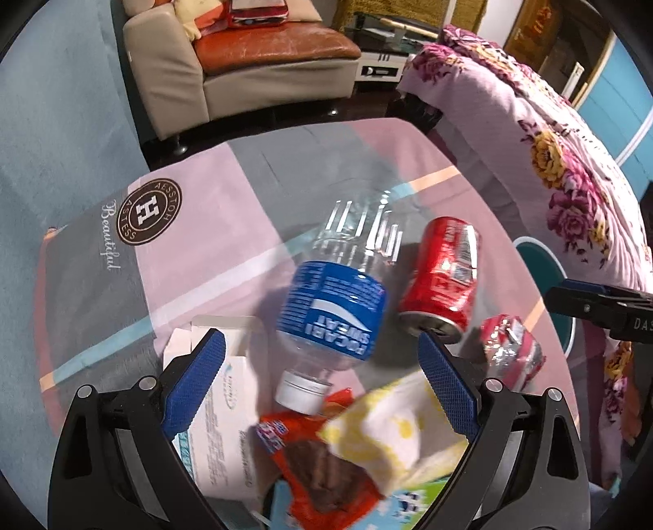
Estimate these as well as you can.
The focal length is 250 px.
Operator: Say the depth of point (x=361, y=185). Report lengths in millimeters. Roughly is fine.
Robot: 247 mm
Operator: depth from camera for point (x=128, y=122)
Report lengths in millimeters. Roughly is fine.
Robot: 487 mm
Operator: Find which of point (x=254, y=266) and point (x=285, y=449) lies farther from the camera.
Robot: Point (x=254, y=266)
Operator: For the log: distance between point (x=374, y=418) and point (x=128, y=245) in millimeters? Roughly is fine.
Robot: 253 mm
